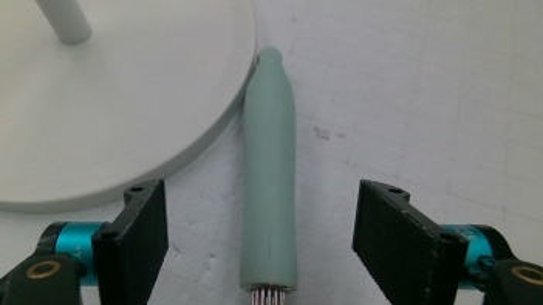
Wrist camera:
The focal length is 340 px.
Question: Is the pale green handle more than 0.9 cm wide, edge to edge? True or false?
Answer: True

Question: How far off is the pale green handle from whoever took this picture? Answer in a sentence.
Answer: It's about 12.3 cm away.

